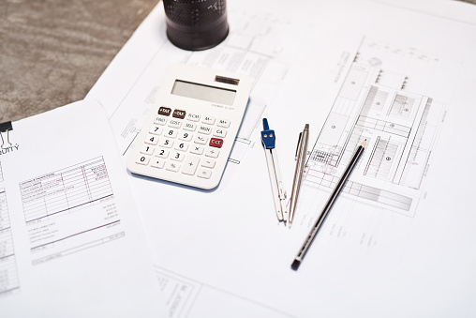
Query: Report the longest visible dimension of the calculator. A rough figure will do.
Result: 15 cm.
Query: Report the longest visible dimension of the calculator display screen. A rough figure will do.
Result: 7 cm.
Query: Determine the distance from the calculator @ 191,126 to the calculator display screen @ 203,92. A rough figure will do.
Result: 5 cm.
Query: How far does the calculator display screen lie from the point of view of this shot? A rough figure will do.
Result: 76 cm.
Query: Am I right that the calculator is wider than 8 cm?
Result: Yep.
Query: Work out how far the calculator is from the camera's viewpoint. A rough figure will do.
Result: 73 cm.
